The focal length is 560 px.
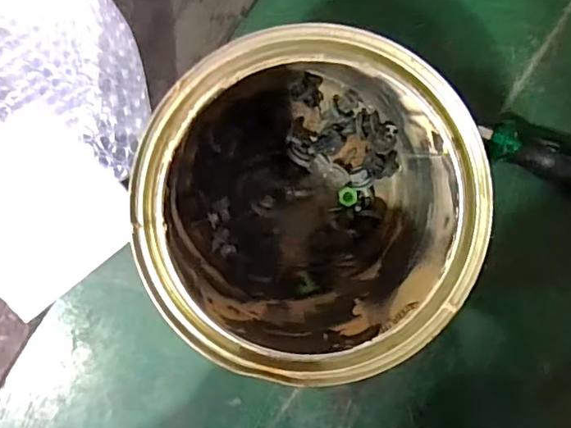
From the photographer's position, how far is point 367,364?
26.0cm

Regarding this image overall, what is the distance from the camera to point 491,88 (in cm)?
39.4

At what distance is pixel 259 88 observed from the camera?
1.205ft

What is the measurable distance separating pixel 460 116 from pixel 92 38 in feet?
0.655

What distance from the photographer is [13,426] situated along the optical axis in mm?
404

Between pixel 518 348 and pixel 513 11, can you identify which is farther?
pixel 518 348

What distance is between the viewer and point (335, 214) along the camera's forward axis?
0.393 meters

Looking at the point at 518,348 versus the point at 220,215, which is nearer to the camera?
the point at 220,215

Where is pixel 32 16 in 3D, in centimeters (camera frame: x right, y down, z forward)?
(-14.8, -11.5, 32.9)

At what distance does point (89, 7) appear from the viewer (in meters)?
0.303

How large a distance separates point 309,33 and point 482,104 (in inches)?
8.04

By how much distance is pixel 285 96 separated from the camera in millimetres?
371

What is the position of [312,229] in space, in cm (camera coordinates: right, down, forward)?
(1.9, 1.1, 39.4)

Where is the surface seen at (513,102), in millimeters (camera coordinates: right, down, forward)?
(161, -79, 393)

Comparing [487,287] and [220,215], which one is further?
[487,287]

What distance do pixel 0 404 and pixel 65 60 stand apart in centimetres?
25.1

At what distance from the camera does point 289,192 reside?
1.248 ft

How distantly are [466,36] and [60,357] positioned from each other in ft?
1.204

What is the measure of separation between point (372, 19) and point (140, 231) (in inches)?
9.19

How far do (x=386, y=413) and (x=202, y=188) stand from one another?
0.220m

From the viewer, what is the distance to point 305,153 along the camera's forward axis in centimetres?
37.8
